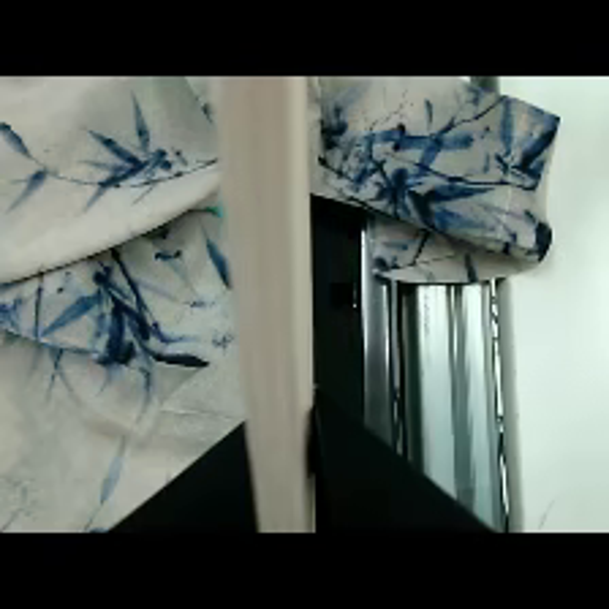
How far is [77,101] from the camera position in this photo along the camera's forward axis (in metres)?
0.246

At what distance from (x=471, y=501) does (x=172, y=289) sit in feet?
0.531

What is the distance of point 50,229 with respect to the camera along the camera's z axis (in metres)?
0.237

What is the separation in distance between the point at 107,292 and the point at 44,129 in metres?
0.066

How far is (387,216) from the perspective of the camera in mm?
289

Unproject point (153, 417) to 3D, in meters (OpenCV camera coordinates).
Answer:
(-0.047, 0.037, 0.239)

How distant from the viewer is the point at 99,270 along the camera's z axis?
244 millimetres

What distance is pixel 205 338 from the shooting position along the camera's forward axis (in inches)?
10.13

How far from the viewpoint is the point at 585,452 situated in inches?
11.84

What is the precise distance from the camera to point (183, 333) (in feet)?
0.835

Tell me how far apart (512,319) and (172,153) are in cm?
17.2

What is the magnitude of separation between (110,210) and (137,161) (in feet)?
0.075

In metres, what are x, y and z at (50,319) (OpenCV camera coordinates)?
(-0.082, 0.001, 0.231)

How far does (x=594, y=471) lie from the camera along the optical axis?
30.0cm

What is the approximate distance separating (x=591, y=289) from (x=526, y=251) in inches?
2.10

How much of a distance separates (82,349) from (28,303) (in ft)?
0.083

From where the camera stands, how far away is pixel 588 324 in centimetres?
30.8

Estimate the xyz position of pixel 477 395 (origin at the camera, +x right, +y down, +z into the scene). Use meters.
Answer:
(0.089, 0.037, 0.299)
